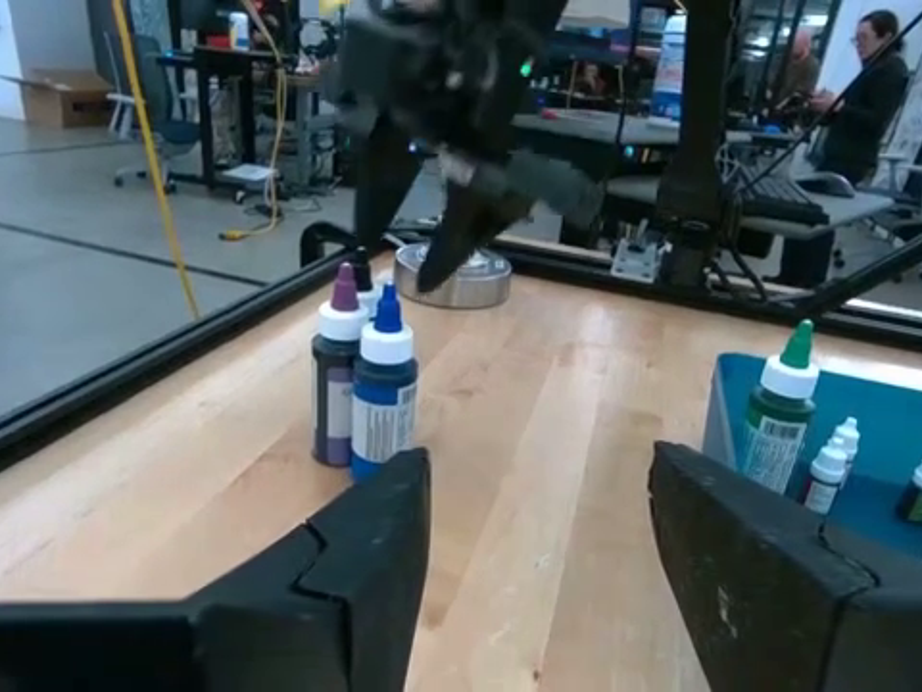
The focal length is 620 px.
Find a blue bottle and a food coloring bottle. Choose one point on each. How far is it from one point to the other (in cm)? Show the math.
Blue bottle: at (385, 371), depth ≈ 32.1 cm
Food coloring bottle: at (342, 316), depth ≈ 33.6 cm
Difference in the image plane ≈ 3.9 cm
Depth difference = 33.6 - 32.1 = 1.5 cm
Straight-line distance = √(difference in the image plane² + depth difference²) = √(3.9² + 1.5²) = 4.2 cm
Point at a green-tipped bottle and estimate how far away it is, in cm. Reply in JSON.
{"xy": [782, 396], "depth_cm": 32.6}
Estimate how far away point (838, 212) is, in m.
1.064
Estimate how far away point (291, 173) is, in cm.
384.5
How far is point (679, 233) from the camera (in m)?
0.711
